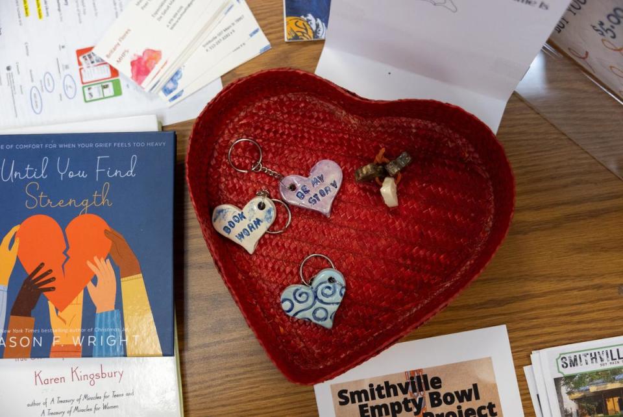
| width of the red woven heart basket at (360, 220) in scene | 243 millimeters |
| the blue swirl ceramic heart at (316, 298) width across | 50 millimeters |
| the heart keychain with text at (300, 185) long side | 89 millimeters |
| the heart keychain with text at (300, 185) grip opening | 40 millimeters |
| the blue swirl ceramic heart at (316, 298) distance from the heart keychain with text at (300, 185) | 87 millimeters |
